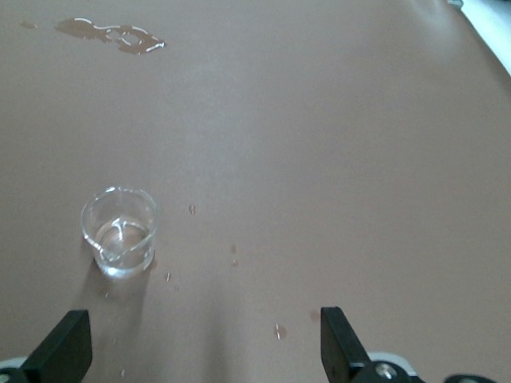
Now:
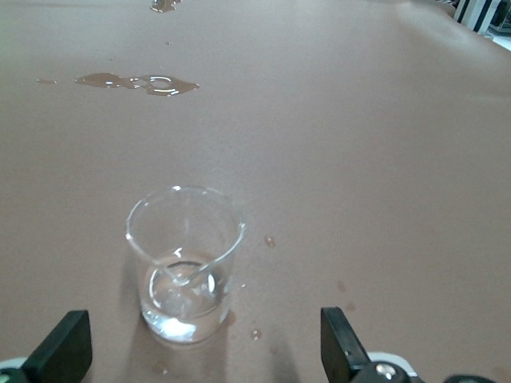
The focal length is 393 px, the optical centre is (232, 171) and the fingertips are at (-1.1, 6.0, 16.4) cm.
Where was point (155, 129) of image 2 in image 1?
[122, 94]
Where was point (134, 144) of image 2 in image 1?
[103, 108]
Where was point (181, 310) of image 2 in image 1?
[120, 261]
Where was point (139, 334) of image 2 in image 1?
[92, 272]
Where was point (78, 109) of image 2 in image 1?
[56, 64]
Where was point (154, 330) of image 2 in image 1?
[102, 271]
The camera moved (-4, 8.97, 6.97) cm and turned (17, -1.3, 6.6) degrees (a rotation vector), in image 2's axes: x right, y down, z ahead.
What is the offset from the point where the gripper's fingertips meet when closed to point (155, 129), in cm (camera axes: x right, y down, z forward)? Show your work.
In image 1: (122, 94)
Lens distortion: small
Without the rotation = (122, 94) rotated by (-17, 1.3, -6.6) degrees = (131, 224)
Shift in y = 224 - 129 = 95 px
Pixels from centre = 224 - 171 = 53 px
Depth = (focal length * move down - pixels from centre * move ahead) / shift = (393 * 8.97 - 53 * 6.97) / 95 = (3525.21 - 369.41) / 95 = 3155.8 / 95 = 33.2 cm
Right of the camera = (x - centre x) * depth / focal length = (155 - 232) * 33.2 / 393 = -6.5 cm
Down from the camera = (y - centre y) * depth / focal length = (129 - 171) * 33.2 / 393 = -3.5 cm
Offset = (right, down, depth) - fingertips = (-6.5, -3.5, 33.2) - (-1.1, 6.0, 16.4) = (-5.4, -9.5, 16.8) cm
Between the fingers? no
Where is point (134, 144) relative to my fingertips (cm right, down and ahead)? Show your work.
In image 1: (103, 108)
Lens distortion: small
Without the rotation = (103, 108) rotated by (-17, 1.3, -6.6) degrees = (113, 240)
Shift in y = 240 - 144 = 96 px
Pixels from centre = 240 - 171 = 69 px
Depth = (focal length * move down - pixels from centre * move ahead) / shift = (393 * 8.97 - 69 * 6.97) / 96 = (3525.21 - 480.93) / 96 = 3044.28 / 96 = 31.7 cm
Right of the camera = (x - centre x) * depth / focal length = (134 - 232) * 31.7 / 393 = -7.9 cm
Down from the camera = (y - centre y) * depth / focal length = (144 - 171) * 31.7 / 393 = -2.2 cm
Offset = (right, down, depth) - fingertips = (-7.9, -2.2, 31.7) - (-1.1, 6.0, 16.4) = (-6.8, -8.2, 15.3) cm
Between the fingers? no
